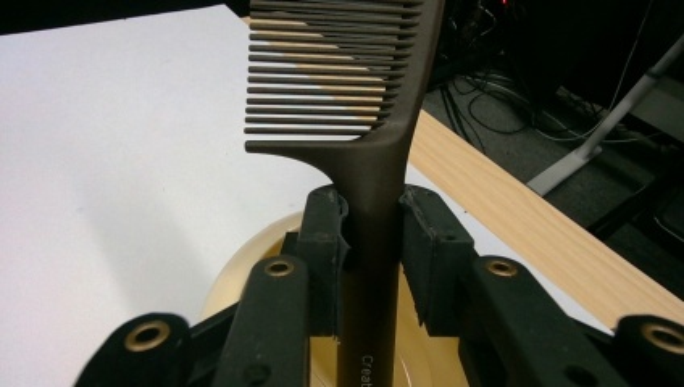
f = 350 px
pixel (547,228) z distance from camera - 30.1cm
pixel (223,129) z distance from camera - 29.8cm
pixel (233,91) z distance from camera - 33.5cm
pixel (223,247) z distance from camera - 22.5cm
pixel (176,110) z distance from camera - 30.5cm
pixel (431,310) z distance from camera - 7.3cm
